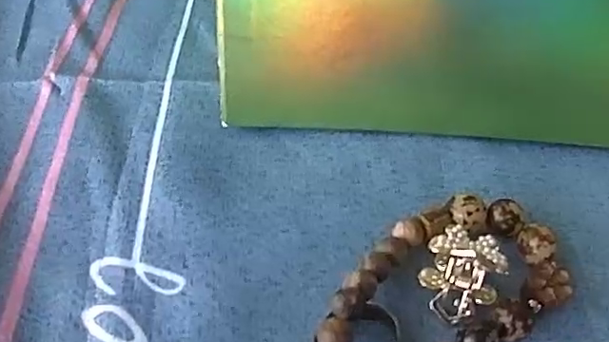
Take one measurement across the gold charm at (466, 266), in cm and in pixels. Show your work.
Physical span ≈ 2.0 cm
Edges: (430, 288), (499, 248)
Span in pixels = √((499 - 430)² + (288 - 248)²) = 80 px
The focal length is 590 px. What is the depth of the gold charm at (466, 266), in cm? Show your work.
Depth = focal length × physical span / span in pixels = 590 × 2.0 / 80 = 14.8 cm
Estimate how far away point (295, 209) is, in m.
0.162
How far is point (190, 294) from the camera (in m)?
0.144
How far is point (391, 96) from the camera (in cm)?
16.7
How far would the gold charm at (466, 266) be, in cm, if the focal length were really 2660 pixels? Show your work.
Depth = focal length × physical span / span in pixels = 2660 × 2.0 / 80 = 66.5 cm
